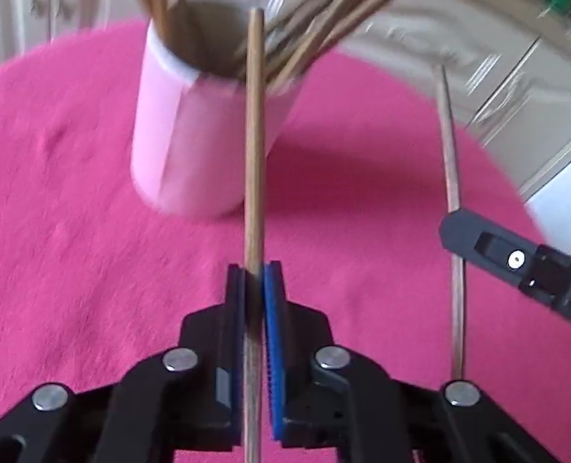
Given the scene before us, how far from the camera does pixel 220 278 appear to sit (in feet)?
0.791

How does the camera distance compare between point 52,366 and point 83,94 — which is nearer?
point 52,366

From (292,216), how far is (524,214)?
0.263 metres

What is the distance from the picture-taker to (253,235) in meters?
0.133

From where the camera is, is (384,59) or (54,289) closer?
(54,289)

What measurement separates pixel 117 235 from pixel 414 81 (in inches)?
25.11

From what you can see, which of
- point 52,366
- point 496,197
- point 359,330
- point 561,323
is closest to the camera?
point 52,366

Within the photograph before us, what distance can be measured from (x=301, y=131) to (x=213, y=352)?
258 mm

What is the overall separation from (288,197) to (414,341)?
0.131 m

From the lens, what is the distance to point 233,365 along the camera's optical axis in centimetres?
8.7

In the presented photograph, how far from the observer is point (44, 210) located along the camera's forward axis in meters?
0.218

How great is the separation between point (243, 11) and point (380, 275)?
7.51 inches

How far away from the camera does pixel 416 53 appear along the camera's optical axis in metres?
0.643

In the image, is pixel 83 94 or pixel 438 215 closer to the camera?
pixel 83 94

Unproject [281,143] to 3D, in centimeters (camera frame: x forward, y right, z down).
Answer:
(30.9, -0.2, -6.6)

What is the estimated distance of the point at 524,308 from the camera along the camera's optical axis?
0.316 meters

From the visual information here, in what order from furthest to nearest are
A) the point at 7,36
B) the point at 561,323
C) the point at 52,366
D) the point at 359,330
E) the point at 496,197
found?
the point at 7,36 → the point at 496,197 → the point at 561,323 → the point at 359,330 → the point at 52,366

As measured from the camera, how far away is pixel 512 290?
32.1 centimetres

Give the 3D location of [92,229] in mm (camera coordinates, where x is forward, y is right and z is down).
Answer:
(225, -111, 1)

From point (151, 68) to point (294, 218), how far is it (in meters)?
0.143

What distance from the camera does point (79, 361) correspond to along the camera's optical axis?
7.43 inches

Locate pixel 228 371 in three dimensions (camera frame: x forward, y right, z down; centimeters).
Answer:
(8.5, -1.2, 3.0)

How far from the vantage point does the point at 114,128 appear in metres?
0.263
